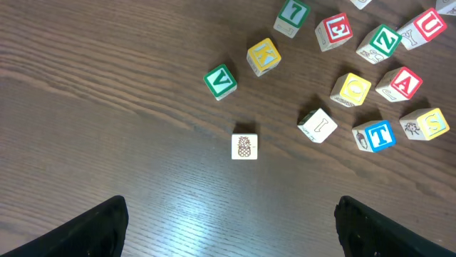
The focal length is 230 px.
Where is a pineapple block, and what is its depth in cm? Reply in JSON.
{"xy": [244, 141], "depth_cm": 27.2}
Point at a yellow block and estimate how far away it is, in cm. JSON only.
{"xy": [432, 124], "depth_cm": 26.9}
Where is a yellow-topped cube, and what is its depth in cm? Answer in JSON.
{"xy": [263, 56], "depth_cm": 27.2}
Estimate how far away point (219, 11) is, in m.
0.30
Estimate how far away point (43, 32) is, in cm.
30.7
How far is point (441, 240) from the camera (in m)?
0.30
